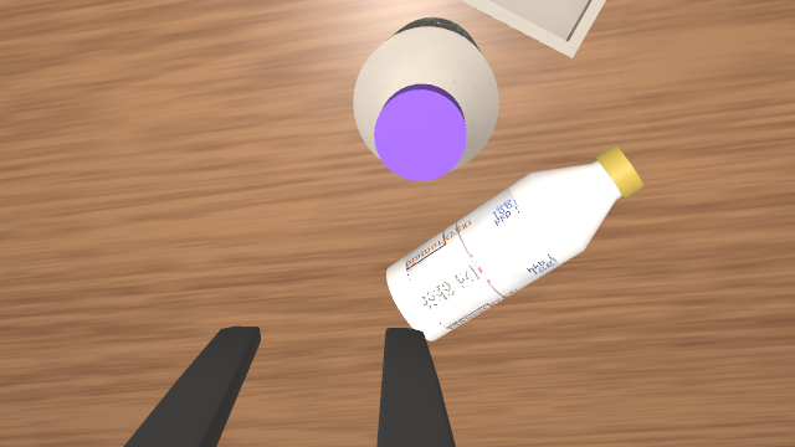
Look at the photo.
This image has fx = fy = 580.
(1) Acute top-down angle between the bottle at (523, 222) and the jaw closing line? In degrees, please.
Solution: 37
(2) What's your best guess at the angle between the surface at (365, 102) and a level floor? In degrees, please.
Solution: 65
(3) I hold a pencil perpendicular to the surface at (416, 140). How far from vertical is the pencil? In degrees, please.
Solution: 0
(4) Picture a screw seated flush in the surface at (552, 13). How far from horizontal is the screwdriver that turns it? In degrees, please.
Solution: 90
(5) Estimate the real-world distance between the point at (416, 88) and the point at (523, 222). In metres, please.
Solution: 0.170
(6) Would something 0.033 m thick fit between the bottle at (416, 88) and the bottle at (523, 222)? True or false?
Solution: true
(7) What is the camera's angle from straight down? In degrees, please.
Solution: 22
